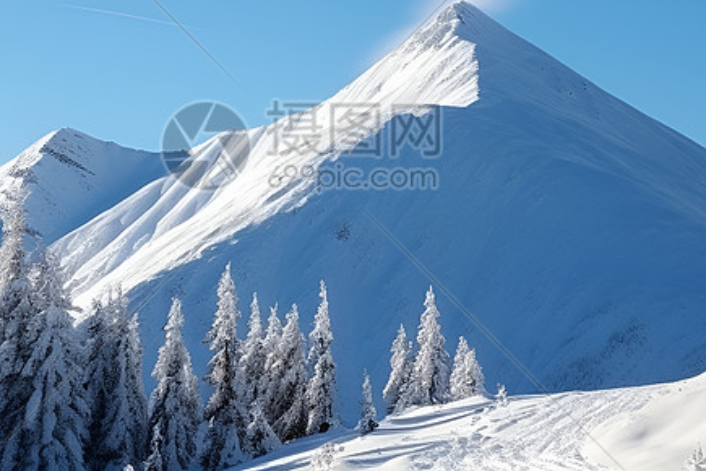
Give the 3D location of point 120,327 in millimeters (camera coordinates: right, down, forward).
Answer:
(-11593, 4510, 43432)

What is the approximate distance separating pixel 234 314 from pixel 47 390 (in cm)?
1343

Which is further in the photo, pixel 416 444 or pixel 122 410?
pixel 122 410

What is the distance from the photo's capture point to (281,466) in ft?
91.3

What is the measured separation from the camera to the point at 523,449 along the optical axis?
801 inches

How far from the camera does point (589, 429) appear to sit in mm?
21482

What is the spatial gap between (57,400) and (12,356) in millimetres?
2647

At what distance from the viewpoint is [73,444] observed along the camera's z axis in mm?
36768

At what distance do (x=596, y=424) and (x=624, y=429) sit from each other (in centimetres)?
209

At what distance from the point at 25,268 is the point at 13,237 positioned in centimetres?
146

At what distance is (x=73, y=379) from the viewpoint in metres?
37.5

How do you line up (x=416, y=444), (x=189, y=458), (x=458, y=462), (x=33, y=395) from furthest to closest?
(x=189, y=458)
(x=33, y=395)
(x=416, y=444)
(x=458, y=462)

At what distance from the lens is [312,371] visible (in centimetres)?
6795

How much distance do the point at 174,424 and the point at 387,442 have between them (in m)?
22.3

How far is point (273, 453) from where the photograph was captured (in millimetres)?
33566

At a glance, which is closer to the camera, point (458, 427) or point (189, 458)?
point (458, 427)

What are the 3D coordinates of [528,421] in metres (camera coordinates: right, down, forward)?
(4.66, 4.93, 24.46)

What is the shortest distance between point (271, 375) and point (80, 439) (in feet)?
56.0

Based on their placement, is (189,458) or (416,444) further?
(189,458)

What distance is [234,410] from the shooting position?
46938 millimetres

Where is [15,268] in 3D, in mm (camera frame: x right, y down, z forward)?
(-14903, 1451, 37940)

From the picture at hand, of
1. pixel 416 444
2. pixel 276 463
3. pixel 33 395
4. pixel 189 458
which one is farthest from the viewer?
pixel 189 458

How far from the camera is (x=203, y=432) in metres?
46.6
